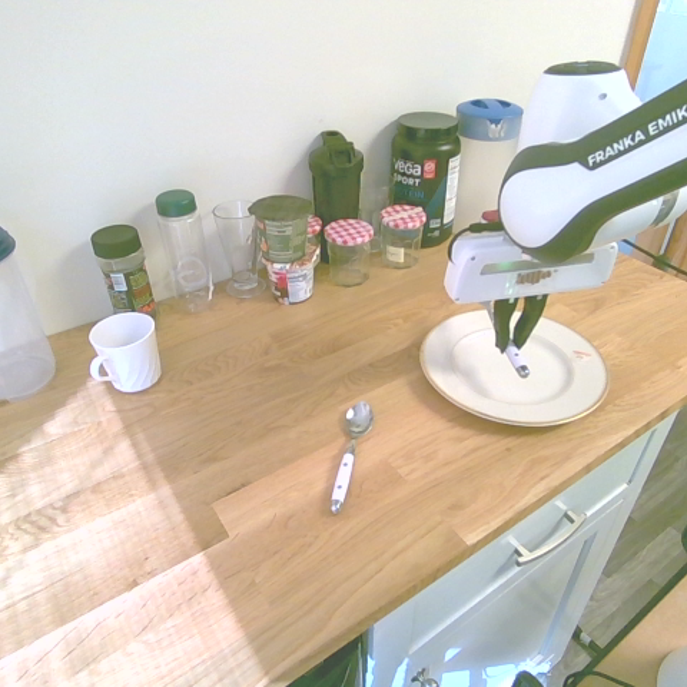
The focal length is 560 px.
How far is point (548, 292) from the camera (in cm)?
67.4
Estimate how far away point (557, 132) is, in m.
0.526
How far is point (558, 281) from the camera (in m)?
0.663
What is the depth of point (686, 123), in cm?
36.2
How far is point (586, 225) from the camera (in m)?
0.438
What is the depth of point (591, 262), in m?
0.655
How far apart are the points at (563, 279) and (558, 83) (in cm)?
23.0
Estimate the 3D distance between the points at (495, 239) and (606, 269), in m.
0.147
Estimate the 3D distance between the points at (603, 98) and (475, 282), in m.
0.221
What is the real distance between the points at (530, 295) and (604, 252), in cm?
9.4
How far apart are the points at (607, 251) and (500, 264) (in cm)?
12.5
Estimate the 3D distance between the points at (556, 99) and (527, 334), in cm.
29.8
